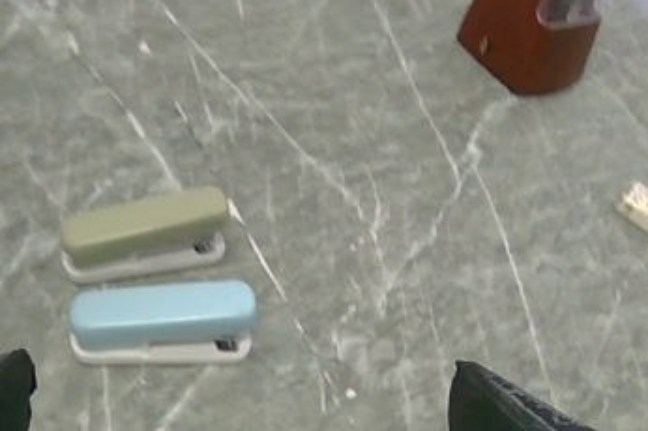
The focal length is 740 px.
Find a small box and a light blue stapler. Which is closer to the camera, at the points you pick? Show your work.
Small box: pixel (641, 205), depth ≈ 60.1 cm
Light blue stapler: pixel (197, 323), depth ≈ 40.9 cm
Depths: 40.9 < 60.1
Closer: light blue stapler
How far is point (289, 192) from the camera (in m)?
0.552
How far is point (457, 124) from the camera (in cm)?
64.5
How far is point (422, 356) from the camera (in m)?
0.480
